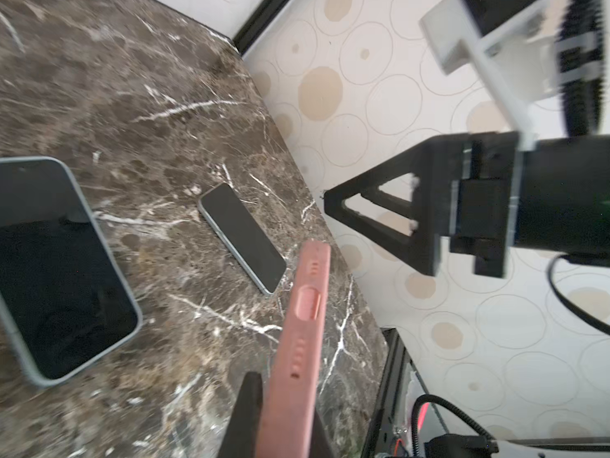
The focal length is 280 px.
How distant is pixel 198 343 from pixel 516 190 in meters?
0.257

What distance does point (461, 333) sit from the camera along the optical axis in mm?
615

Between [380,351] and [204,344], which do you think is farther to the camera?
[380,351]

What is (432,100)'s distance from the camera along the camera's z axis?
549mm

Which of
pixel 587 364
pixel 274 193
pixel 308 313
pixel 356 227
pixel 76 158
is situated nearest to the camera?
pixel 308 313

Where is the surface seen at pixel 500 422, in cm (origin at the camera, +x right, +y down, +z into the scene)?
(39.6, 37.2, 62.3)

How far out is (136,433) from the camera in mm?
187

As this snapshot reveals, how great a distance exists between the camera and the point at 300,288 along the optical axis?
0.274 ft

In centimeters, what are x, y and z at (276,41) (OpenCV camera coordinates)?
(-7.1, -40.8, 64.1)

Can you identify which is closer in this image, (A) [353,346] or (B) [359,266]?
(A) [353,346]

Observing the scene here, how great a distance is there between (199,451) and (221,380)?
53 mm

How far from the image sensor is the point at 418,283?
2.063 ft

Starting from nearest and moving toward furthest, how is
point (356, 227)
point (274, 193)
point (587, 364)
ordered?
point (356, 227), point (274, 193), point (587, 364)

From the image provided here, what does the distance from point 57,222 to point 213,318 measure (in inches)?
6.15

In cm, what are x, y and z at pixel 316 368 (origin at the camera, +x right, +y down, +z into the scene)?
(0.2, 3.1, 6.6)

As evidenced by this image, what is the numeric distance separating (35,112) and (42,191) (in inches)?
3.08

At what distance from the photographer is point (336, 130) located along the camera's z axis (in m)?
0.629

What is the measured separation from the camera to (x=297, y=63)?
2.072 ft

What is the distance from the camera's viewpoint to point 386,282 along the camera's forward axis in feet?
2.151

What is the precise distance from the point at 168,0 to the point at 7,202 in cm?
47.9

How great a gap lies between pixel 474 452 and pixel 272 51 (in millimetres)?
746

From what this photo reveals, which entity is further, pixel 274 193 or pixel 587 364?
pixel 587 364

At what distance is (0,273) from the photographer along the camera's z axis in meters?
0.153
